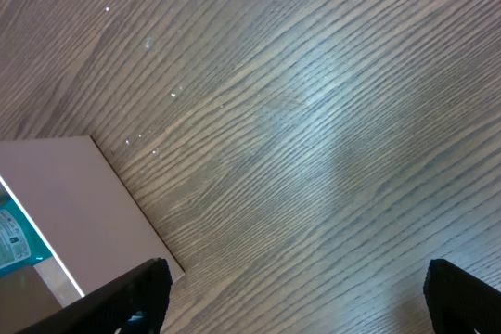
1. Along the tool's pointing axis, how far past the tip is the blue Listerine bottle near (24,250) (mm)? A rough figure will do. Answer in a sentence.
Looking down the gripper's axis, the fingertips are behind the blue Listerine bottle near (24,250) by 172 millimeters.
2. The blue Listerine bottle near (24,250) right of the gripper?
No
